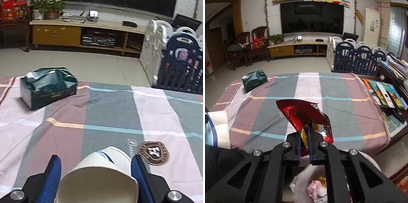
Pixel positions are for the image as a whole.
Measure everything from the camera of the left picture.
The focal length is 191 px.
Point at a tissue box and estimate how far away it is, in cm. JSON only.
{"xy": [49, 88], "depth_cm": 52.4}
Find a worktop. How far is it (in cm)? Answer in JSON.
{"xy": [180, 111], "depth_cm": 60.9}
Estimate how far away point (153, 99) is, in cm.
65.1
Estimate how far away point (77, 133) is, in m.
0.47
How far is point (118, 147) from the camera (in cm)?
44.5
